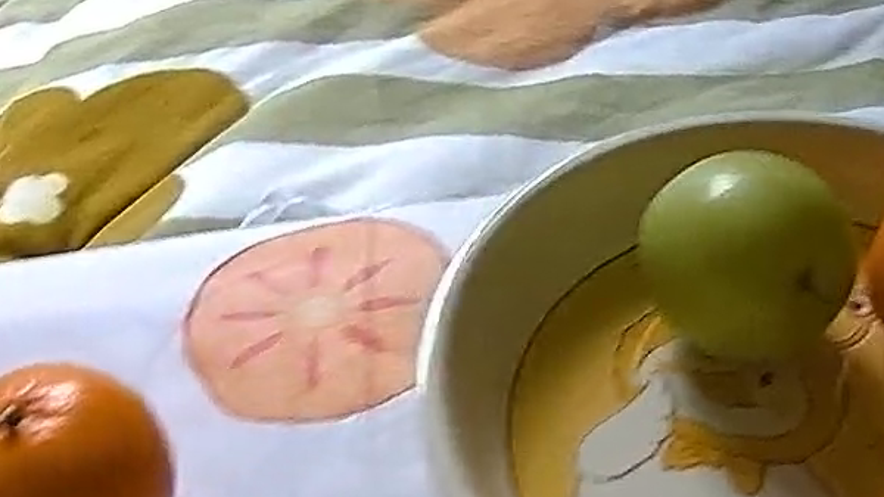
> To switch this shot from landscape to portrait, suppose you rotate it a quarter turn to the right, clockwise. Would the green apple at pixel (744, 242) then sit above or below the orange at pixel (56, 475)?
below
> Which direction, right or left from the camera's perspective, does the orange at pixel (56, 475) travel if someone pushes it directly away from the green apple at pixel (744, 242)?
left
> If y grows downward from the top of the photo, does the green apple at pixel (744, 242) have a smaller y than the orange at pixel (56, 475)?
yes
